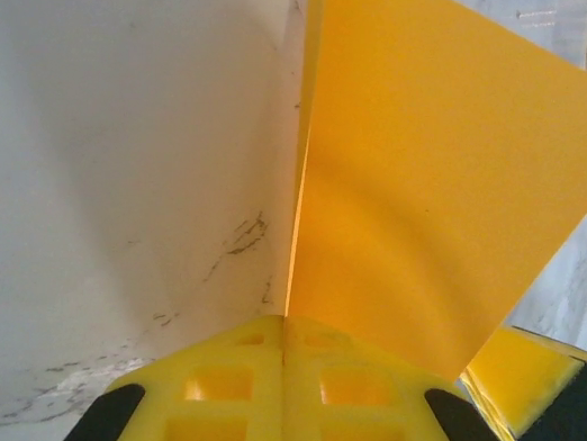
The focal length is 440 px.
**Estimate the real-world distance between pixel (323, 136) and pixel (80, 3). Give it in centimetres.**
5

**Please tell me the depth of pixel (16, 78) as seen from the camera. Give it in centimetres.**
7

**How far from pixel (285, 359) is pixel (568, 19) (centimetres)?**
26

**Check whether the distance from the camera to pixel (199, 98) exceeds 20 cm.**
no

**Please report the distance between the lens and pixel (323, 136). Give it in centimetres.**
10

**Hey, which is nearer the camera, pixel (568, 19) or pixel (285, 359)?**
pixel (285, 359)

